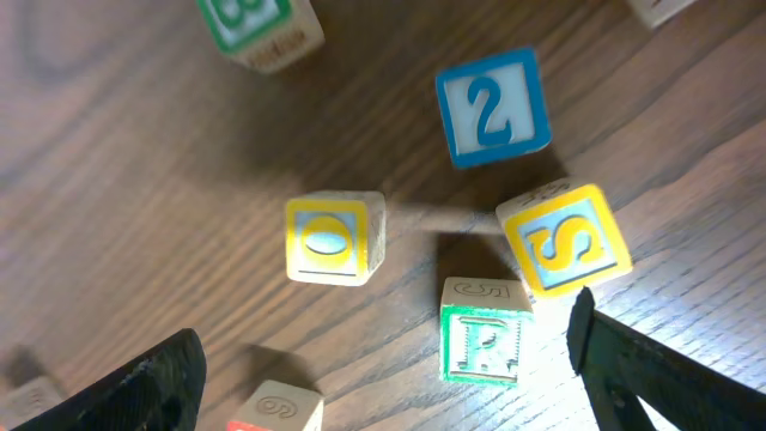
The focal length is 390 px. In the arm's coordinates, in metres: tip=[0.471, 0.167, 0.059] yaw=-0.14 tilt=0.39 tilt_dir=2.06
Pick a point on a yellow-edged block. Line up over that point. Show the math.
Yellow-edged block: pixel (557, 220)
Spot straight below the gripper: (418, 279)
Gap right in the picture ≈ 0.046 m
Gap up in the picture ≈ 0.031 m
Picture right, in the arm's axes = (cos(yaw), sin(yaw)) = (cos(-0.14), sin(-0.14)) = (0.990, -0.140)
Picture up, in the arm's axes = (-sin(yaw), cos(yaw)) = (0.140, 0.990)
Move = gap right · picture right + gap up · picture up = 0.046 · (0.990, -0.140) + 0.031 · (0.140, 0.990) = (0.050, 0.024) m
Target = tip + move = (0.471, 0.167) + (0.050, 0.024) = (0.521, 0.191) m
Length of the move = √(0.050² + 0.024²) = 0.055 m
Lined up before moving (within 0.02 m)? 0.055 ≥ 0.02, so no
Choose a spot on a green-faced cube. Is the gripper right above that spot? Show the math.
Green-faced cube: pixel (487, 317)
Spot straight below the gripper: (418, 279)
Gap right in the picture ≈ 0.027 m
Gap up in the picture ≈ -0.002 m
Picture right, in the arm's axes = (cos(yaw), sin(yaw)) = (cos(-0.14), sin(-0.14)) = (0.990, -0.140)
Picture up, in the arm's axes = (-sin(yaw), cos(yaw)) = (0.140, 0.990)
Move = gap right · picture right + gap up · picture up = 0.027 · (0.990, -0.140) + (-0.002) · (0.140, 0.990) = (0.026, -0.006) m
Target = tip + move = (0.471, 0.167) + (0.026, -0.006) = (0.497, 0.161) m
Length of the move = √(0.026² + (-0.006)²) = 0.027 m
Lined up (within 0.02 m)? 0.027 ≥ 0.02, so no
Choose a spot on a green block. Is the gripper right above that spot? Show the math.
Green block: pixel (241, 19)
Spot straight below the gripper: (418, 279)
Gap right in the picture ≈ -0.057 m
Gap up in the picture ≈ 0.096 m
Picture right, in the arm's axes = (cos(yaw), sin(yaw)) = (cos(-0.14), sin(-0.14)) = (0.990, -0.140)
Picture up, in the arm's axes = (-sin(yaw), cos(yaw)) = (0.140, 0.990)
Move = gap right · picture right + gap up · picture up = -0.057 · (0.990, -0.140) + 0.096 · (0.140, 0.990) = (-0.043, 0.103) m
Target = tip + move = (0.471, 0.167) + (-0.043, 0.103) = (0.428, 0.270) m
Length of the move = √((-0.043)² + 0.103²) = 0.112 m
Lined up (within 0.02 m)? 0.112 ≥ 0.02, so no
